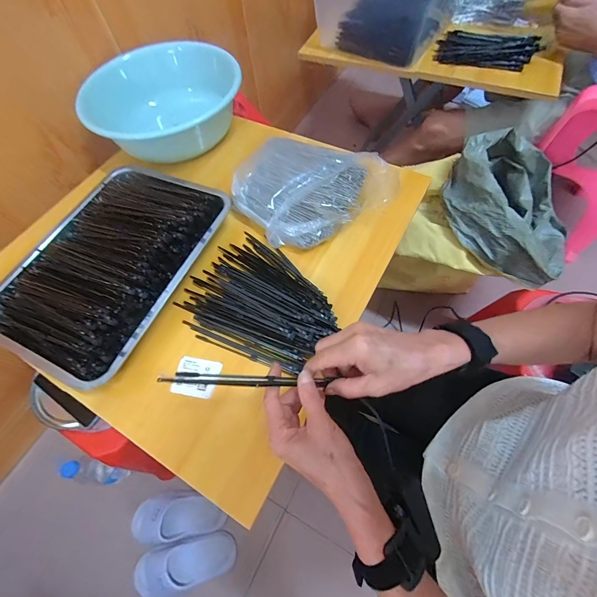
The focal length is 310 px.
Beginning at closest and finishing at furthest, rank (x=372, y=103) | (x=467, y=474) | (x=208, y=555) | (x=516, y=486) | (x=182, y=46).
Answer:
(x=516, y=486), (x=467, y=474), (x=182, y=46), (x=208, y=555), (x=372, y=103)

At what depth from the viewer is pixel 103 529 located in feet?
2.755

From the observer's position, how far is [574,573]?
20.6 cm

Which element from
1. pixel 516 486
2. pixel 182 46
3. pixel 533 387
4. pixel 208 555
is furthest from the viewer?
pixel 208 555

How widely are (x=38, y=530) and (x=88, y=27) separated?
1.148 meters

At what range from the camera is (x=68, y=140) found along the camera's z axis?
0.633 metres

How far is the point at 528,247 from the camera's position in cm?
57.3

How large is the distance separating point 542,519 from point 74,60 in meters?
0.935

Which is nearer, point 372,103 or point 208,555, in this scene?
point 208,555

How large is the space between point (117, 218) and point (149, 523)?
2.319 ft

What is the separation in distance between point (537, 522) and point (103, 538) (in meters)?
1.029

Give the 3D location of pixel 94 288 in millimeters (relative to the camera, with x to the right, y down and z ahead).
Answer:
(-276, -14, 420)

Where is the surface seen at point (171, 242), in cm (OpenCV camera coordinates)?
(-18.5, -8.2, 45.0)

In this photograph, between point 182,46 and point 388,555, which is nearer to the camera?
point 388,555

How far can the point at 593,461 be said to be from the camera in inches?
8.86

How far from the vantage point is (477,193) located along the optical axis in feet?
1.982

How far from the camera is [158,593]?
0.660 metres

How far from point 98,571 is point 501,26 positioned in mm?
1701

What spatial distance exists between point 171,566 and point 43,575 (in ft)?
1.138

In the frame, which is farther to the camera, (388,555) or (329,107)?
(329,107)

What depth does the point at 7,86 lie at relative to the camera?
0.523 m

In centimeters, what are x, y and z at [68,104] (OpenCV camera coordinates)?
(-45.0, -38.1, 60.6)

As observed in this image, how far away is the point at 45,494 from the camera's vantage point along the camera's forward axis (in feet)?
2.703
